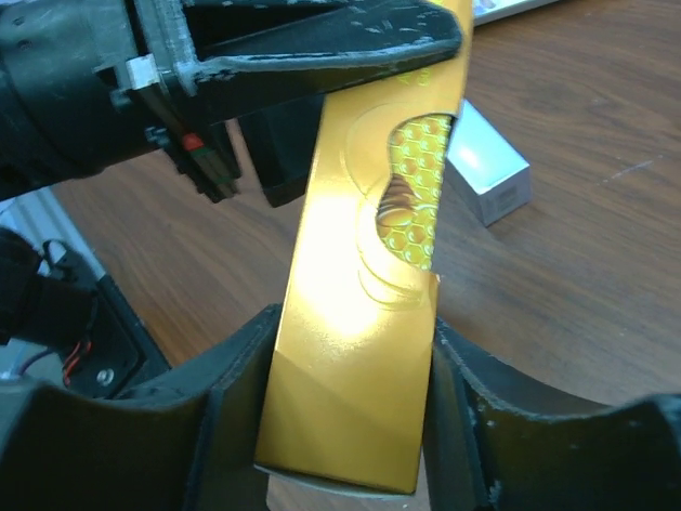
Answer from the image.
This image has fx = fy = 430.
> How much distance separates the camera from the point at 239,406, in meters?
0.088 meters.
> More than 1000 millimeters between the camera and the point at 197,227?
No.
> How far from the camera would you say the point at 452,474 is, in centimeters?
8.7 centimeters.
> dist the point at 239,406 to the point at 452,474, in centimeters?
4.6 centimeters.
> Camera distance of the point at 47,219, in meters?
0.553 meters.
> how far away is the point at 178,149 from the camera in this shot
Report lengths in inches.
5.2 inches.
